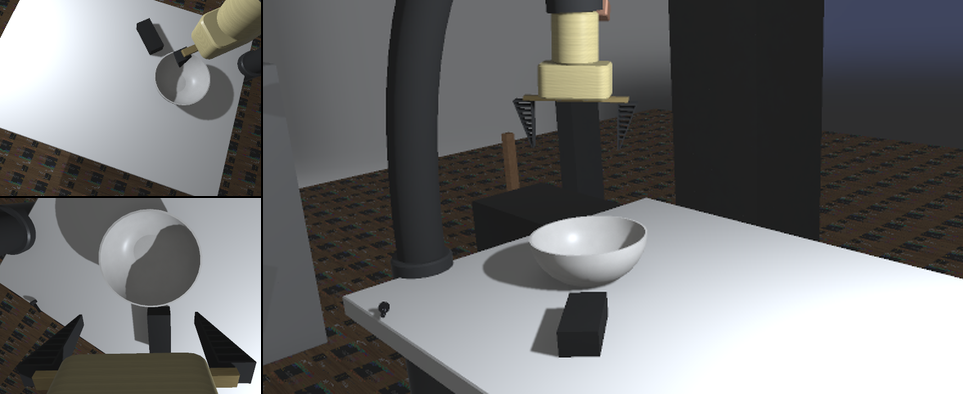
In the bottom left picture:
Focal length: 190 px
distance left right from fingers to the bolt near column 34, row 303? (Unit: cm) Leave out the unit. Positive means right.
-22.9
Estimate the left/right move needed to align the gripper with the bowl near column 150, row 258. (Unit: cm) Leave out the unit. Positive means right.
1.7
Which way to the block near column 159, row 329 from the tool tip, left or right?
right
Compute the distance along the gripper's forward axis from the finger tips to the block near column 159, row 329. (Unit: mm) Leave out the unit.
154
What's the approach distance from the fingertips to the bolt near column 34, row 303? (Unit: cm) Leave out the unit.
19.0
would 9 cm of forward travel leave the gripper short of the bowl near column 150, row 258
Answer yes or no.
Yes.
